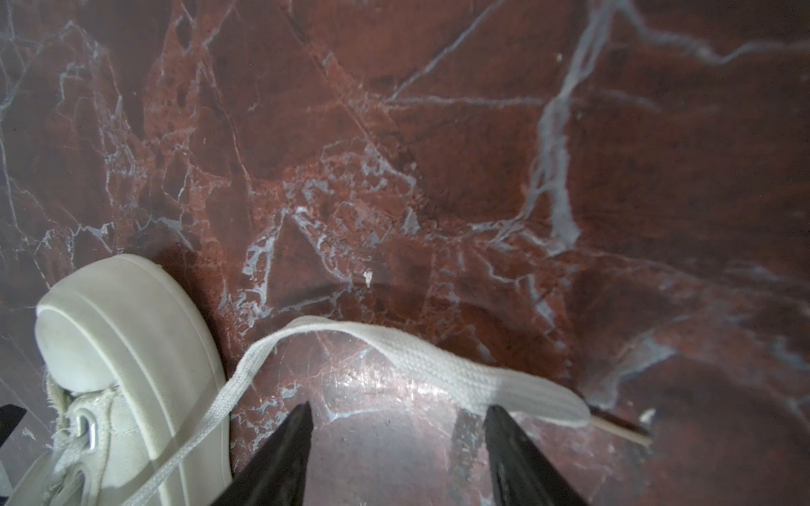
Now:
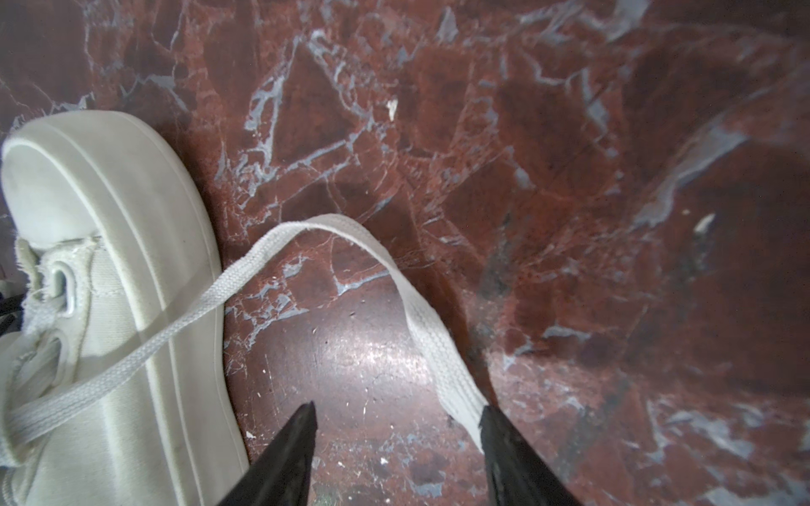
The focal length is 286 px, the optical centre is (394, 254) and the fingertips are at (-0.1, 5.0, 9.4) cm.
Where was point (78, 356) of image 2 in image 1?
[99, 488]
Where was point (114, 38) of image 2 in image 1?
[130, 184]
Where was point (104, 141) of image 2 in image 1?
[122, 298]
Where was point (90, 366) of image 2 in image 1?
[109, 496]
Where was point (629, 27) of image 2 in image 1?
[565, 248]
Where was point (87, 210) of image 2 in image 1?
[107, 365]
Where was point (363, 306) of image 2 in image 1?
[353, 434]
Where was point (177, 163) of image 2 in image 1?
[185, 300]
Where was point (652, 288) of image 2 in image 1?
[608, 462]
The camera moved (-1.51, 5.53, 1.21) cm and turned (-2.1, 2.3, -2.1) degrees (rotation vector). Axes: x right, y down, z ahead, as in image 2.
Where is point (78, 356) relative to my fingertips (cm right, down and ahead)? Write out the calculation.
Same point in image 1: (99, 488)
Lens distortion: small
With the camera's turn undone = (99, 488) rotated by (2.1, -2.3, 2.1) degrees = (75, 469)
Parallax in y = 469 - 356 = 113 px
Pixels from centre = 469 - 254 = 215 px
Depth = (focal length · move down - pixels from centre · move ahead) / parallax = (286 · 5.53 - 215 · 1.21) / 113 = (1581.58 - 260.15) / 113 = 1321.43 / 113 = 11.7 cm
Right of the camera ≈ -13.0 cm
Down from the camera ≈ 3.9 cm
From the fingertips = (right, down, depth) - fingertips = (-13.0, 3.9, 11.7) - (-0.1, 5.0, 9.4) = (-12.9, -1.1, 2.3) cm
Would the fingertips close on that exact spot? no
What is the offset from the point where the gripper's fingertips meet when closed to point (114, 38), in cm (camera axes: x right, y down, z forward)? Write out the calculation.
Same point in image 1: (130, 184)
Lens distortion: small
With the camera's turn undone = (130, 184) rotated by (2.1, -2.3, 2.1) degrees = (108, 159)
Parallax in y = 159 - 38 = 121 px
Pixels from centre = 159 - 254 = -95 px
Depth = (focal length · move down - pixels from centre · move ahead) / parallax = (286 · 5.53 - (-95) · 1.21) / 121 = (1581.58 - (-114.95)) / 121 = 1696.53 / 121 = 14.0 cm
Right of the camera ≈ -13.8 cm
Down from the camera ≈ -10.0 cm
From the fingertips = (right, down, depth) - fingertips = (-13.8, -10.0, 14.0) - (-0.1, 5.0, 9.4) = (-13.7, -15.0, 4.6) cm
Would the fingertips close on that exact spot? no
